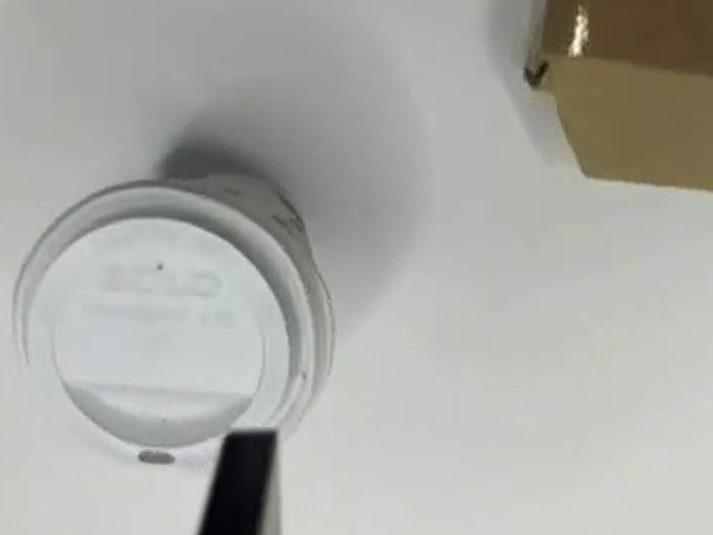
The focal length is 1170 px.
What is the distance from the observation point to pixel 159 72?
437 mm

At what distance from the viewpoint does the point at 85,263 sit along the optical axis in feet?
1.070

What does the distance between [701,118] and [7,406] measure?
11.25 inches

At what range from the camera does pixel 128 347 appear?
13.23 inches

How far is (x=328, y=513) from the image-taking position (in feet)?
1.584

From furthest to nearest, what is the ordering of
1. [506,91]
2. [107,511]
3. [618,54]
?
[107,511] → [506,91] → [618,54]

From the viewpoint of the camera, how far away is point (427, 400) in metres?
0.469

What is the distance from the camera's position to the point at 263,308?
336 mm

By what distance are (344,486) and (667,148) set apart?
0.190 meters

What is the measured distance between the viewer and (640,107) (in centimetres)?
38.9

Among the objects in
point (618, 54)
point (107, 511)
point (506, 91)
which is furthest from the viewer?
point (107, 511)

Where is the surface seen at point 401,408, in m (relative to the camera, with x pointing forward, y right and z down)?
(0.470, 0.018, 0.057)

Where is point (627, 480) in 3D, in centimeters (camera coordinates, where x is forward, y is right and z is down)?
(47.5, 11.2, 8.8)

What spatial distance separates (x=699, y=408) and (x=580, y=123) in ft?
0.462

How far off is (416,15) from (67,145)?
138 mm

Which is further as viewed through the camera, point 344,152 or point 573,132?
point 344,152

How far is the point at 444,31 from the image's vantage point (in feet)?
1.418

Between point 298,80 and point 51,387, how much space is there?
0.158m

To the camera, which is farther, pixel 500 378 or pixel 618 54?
pixel 500 378

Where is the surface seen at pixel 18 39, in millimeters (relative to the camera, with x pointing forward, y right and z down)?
(434, -123, -83)

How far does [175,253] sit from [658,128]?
0.557 feet

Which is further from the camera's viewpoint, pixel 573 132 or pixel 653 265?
pixel 653 265

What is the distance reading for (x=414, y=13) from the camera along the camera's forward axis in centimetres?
43.1
